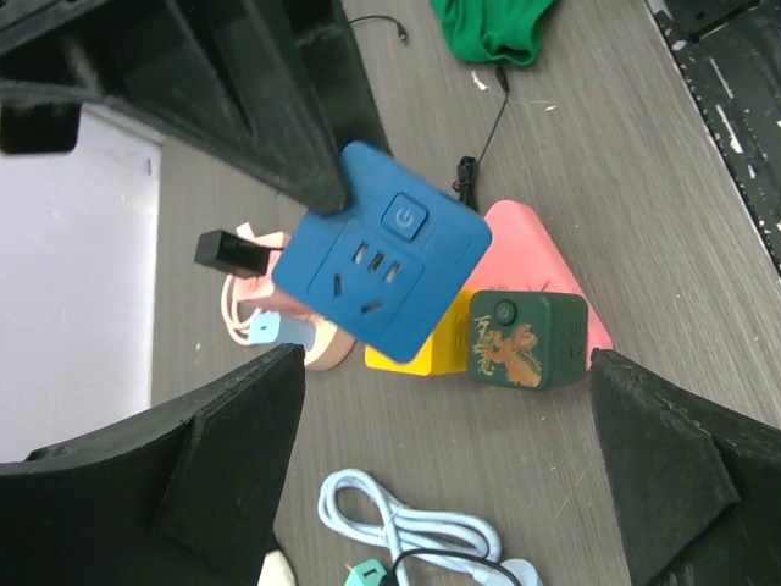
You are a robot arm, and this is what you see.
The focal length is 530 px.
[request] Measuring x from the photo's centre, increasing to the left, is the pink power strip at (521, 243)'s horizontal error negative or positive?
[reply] negative
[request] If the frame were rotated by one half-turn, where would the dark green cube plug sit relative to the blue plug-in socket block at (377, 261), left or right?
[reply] left
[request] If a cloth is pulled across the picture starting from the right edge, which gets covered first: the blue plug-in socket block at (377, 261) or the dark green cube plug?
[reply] the dark green cube plug
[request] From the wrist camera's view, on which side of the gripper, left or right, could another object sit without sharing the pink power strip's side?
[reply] left
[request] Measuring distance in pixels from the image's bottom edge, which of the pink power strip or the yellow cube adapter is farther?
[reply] the pink power strip
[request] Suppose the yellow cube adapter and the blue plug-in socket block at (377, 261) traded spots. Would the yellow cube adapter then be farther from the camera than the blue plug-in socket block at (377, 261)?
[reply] no
